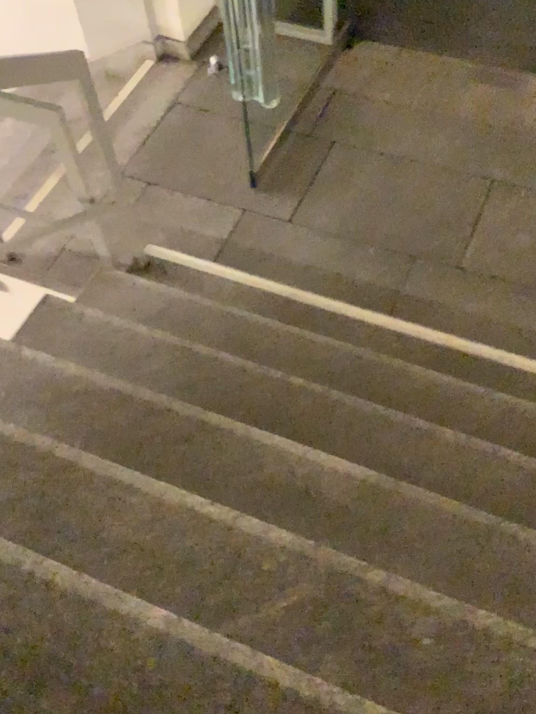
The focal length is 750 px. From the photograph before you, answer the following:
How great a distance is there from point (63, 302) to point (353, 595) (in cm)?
152

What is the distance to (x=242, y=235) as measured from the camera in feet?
10.8

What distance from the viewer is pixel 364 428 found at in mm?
2215

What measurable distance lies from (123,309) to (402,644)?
1.59 meters

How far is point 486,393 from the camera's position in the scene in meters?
2.51

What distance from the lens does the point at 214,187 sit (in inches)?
137

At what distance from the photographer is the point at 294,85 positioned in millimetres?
3881

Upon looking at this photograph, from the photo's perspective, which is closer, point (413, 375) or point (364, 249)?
point (413, 375)

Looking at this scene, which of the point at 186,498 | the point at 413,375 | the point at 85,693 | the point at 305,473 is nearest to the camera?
the point at 85,693

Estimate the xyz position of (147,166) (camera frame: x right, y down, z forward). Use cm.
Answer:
(-58, -92, 359)

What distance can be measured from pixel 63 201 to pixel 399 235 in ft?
5.07

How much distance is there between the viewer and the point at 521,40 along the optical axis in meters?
4.00

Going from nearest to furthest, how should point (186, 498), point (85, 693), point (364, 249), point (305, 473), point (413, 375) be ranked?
point (85, 693) → point (186, 498) → point (305, 473) → point (413, 375) → point (364, 249)

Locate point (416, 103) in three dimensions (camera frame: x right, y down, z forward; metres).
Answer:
(0.76, -1.30, 3.76)

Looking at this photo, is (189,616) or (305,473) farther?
(305,473)

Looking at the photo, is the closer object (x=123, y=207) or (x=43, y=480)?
(x=43, y=480)

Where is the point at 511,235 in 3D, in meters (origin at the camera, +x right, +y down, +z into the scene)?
(1.06, -0.53, 3.22)

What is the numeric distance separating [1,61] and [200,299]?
1.12m

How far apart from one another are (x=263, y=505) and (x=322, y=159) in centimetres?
214

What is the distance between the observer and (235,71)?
3509 mm

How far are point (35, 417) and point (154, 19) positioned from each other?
2621mm

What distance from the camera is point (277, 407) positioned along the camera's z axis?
2244 millimetres

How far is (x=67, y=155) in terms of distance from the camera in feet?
8.20
